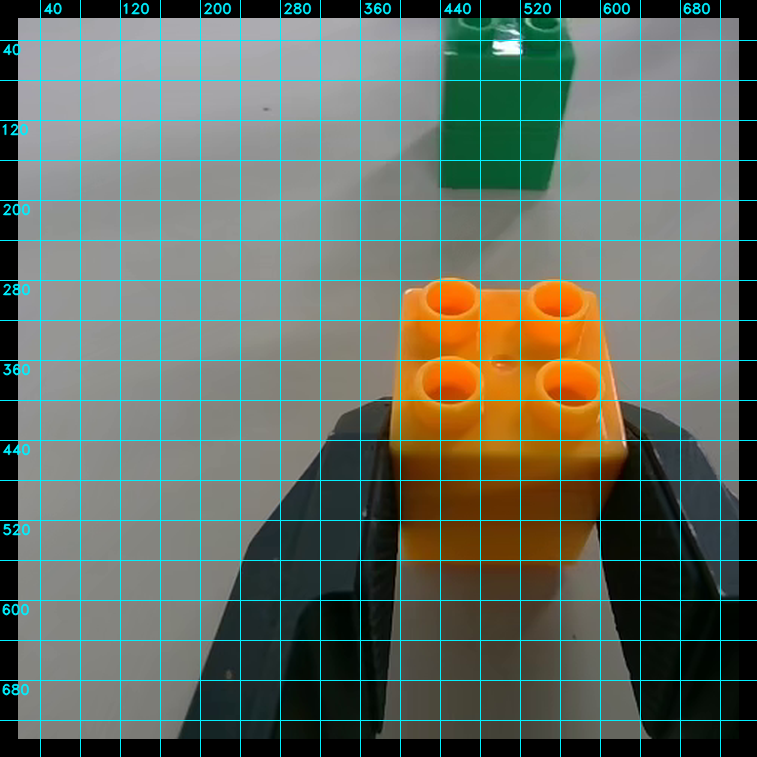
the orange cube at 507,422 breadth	31 millimeters
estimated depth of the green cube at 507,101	156 millimeters
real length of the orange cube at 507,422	44 millimeters
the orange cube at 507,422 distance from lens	80 millimeters
